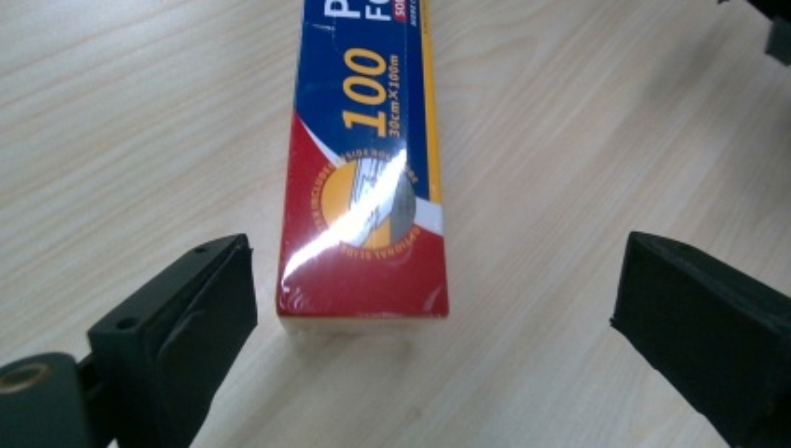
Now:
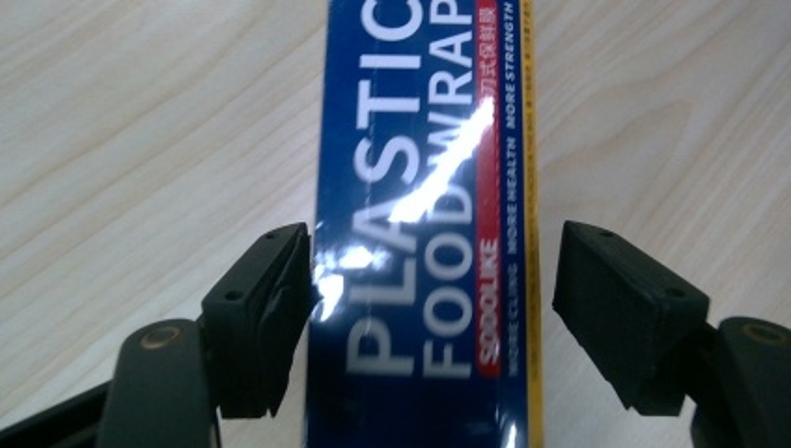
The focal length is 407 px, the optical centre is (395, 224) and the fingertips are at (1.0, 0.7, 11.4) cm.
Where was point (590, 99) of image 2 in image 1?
[473, 31]
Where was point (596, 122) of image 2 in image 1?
[477, 43]
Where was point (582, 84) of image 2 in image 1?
[467, 22]
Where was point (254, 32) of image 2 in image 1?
out of view
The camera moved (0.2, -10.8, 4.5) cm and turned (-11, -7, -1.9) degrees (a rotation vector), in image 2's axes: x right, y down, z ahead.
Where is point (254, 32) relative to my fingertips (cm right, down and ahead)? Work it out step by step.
Same point in image 1: out of view, so can't triangulate
Depth by eye: about 14.5 cm
Right of the camera = (x - centre x) * depth / focal length = (254 - 395) * 14.5 / 407 = -5.0 cm
Down from the camera = (y - centre y) * depth / focal length = (32 - 224) * 14.5 / 407 = -6.8 cm
Offset = (right, down, depth) - fingertips = (-5.0, -6.8, 14.5) - (1.0, 0.7, 11.4) = (-6.0, -7.5, 3.1) cm
Would the fingertips close on that exact spot? no
